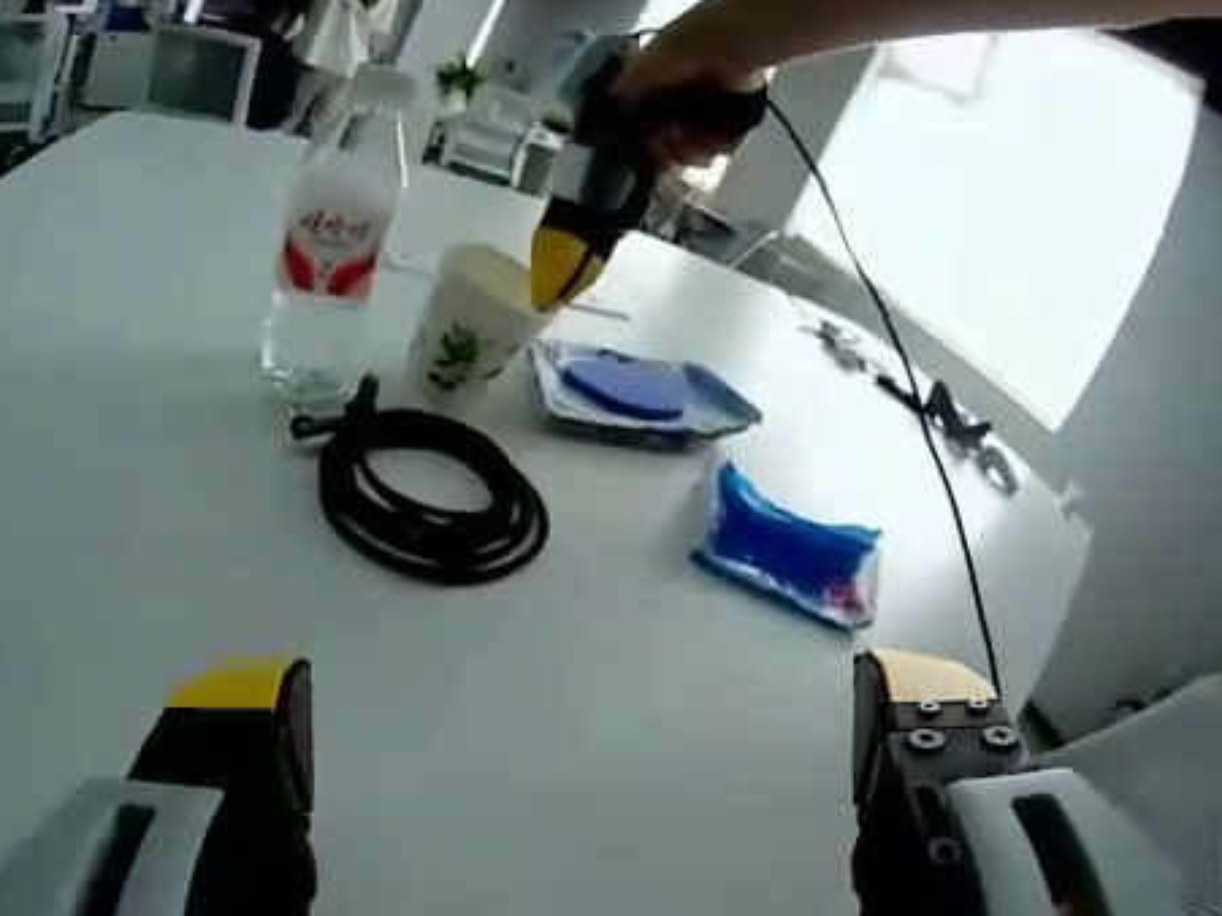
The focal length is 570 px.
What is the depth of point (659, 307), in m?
0.760
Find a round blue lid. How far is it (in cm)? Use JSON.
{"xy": [651, 391], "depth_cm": 45.4}
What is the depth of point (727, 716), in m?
0.225
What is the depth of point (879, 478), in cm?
58.4
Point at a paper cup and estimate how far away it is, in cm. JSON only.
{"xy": [475, 323], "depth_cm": 31.1}
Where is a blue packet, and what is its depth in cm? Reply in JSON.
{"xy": [808, 565], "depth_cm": 33.3}
